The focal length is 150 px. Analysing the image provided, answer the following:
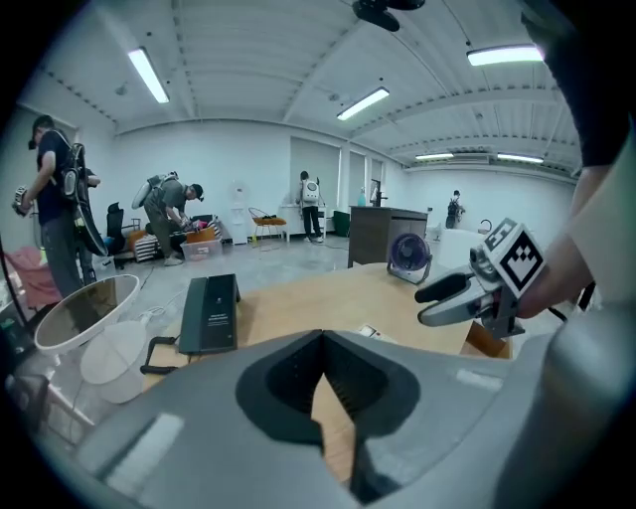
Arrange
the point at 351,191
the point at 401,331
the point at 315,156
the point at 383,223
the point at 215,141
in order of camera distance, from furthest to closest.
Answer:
1. the point at 351,191
2. the point at 315,156
3. the point at 215,141
4. the point at 383,223
5. the point at 401,331

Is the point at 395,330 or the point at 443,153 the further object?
the point at 443,153

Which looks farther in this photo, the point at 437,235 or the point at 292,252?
the point at 437,235

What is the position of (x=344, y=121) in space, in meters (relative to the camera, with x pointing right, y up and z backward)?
(0.546, 3.120, -2.747)

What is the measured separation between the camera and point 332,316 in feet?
1.196

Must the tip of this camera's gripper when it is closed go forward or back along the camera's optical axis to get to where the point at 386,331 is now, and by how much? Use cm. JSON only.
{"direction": "forward", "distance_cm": 20.1}

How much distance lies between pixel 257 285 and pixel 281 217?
2221 millimetres

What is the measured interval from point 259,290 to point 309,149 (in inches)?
152.97

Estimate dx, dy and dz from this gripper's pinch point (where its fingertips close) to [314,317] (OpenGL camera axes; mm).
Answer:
(-23, -100, -250)

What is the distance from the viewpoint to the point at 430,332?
11.52 inches

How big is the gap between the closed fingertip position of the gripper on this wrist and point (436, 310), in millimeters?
158

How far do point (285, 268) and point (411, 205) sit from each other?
5.414m

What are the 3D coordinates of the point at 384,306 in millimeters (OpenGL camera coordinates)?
(183, -145, -403)

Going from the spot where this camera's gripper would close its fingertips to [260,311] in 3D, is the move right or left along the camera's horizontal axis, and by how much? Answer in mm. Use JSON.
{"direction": "left", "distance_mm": 166}

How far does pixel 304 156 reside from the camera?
3206mm

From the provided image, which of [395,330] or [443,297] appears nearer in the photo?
[443,297]

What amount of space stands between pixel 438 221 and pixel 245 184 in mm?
5745

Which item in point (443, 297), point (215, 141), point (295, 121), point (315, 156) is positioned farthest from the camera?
point (315, 156)

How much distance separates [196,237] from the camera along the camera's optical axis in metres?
1.945

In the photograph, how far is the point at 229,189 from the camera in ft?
8.588

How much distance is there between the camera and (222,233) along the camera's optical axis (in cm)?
280.4

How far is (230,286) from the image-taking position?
1.066 feet

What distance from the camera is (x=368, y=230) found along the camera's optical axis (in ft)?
4.200

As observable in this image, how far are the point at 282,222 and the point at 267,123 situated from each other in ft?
7.712

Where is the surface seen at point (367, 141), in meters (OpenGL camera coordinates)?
(1.326, 3.287, -3.558)

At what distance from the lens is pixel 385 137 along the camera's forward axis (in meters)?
3.227

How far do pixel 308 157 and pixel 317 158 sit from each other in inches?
9.88
